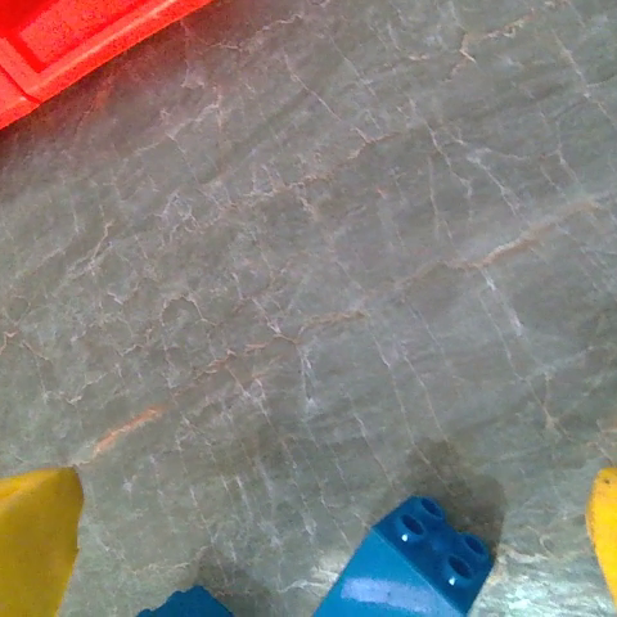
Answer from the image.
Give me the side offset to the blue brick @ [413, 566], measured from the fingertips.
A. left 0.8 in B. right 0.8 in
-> B.
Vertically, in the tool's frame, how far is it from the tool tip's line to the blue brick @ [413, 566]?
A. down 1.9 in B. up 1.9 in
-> A.
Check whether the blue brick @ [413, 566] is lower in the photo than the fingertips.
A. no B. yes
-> B.
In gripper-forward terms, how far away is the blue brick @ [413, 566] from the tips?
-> 0.8 in
